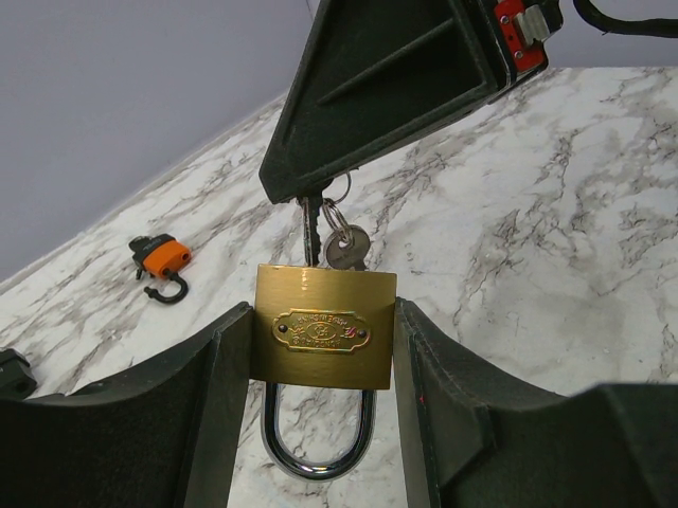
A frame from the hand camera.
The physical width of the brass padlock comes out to 4.6 cm.
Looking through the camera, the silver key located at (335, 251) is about 15.6 cm away.
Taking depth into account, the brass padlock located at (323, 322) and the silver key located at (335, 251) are 3.1 cm apart.
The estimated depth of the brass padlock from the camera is 13.6 cm.
